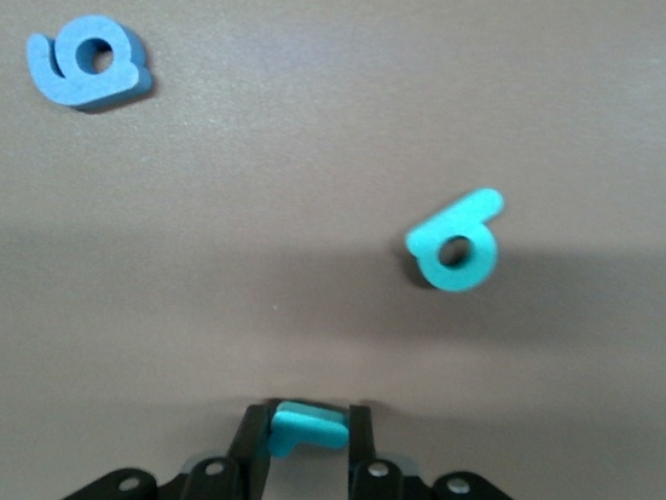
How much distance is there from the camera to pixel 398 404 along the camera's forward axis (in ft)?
0.53

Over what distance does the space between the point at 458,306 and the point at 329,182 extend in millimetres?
59

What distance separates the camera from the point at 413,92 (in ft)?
0.48

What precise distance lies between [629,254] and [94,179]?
0.18 meters

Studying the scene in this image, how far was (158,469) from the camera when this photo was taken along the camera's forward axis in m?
0.17

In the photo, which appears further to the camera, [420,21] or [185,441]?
[185,441]

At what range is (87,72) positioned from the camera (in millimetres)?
148

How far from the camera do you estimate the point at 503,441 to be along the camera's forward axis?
16.0 centimetres

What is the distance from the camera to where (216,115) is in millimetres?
152

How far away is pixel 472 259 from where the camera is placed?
0.478 ft

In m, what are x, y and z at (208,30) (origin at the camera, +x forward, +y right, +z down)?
(0.149, -0.039, -0.069)

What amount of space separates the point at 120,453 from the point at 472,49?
0.606 feet

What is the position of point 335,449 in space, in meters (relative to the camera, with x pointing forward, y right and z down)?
(0.165, 0.001, 0.071)

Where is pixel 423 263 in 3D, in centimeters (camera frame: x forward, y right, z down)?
(14.6, 2.8, 0.4)

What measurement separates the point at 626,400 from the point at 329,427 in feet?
0.34

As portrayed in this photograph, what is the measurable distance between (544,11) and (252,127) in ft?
0.32

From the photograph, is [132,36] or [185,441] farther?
[185,441]

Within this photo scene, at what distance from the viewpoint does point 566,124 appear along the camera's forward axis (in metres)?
0.14

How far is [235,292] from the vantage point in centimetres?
15.9
